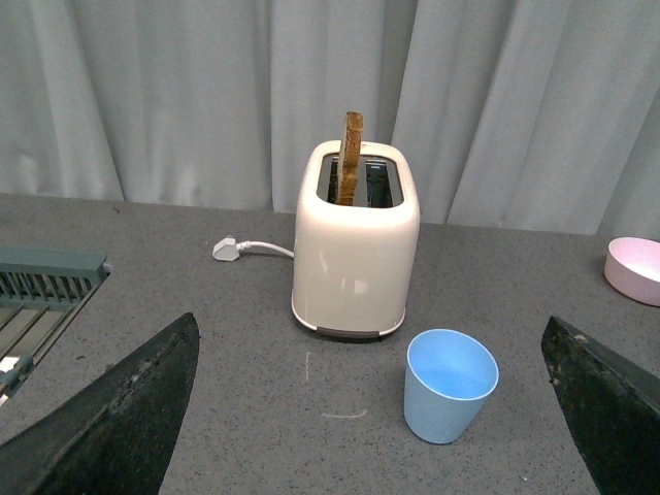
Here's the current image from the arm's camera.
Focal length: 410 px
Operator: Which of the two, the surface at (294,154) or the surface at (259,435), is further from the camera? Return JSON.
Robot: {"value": "surface at (294,154)"}
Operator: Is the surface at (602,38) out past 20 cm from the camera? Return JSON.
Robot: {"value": true}
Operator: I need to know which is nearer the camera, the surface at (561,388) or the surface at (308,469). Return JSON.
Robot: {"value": "surface at (561,388)"}
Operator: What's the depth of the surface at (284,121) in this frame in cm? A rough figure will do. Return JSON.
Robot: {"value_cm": 64}
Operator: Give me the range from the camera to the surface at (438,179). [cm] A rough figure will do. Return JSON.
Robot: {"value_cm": 69}
